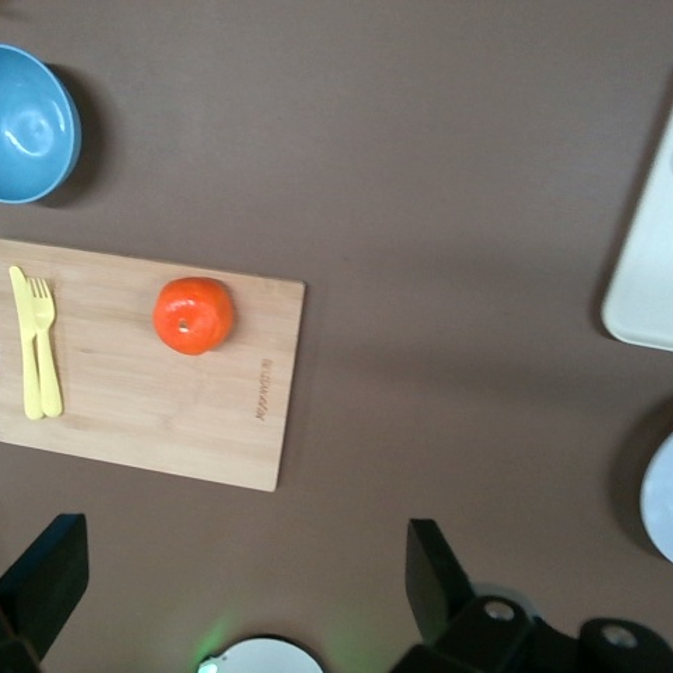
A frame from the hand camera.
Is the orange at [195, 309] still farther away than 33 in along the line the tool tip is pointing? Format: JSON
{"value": false}
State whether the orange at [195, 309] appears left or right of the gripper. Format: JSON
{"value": "left"}
